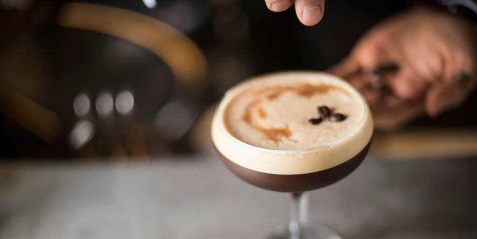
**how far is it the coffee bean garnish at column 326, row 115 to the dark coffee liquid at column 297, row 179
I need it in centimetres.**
Approximately 4.5 centimeters.

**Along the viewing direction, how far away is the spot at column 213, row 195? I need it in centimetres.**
Around 50.7 centimeters.

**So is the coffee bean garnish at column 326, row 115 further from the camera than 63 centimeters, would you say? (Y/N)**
N

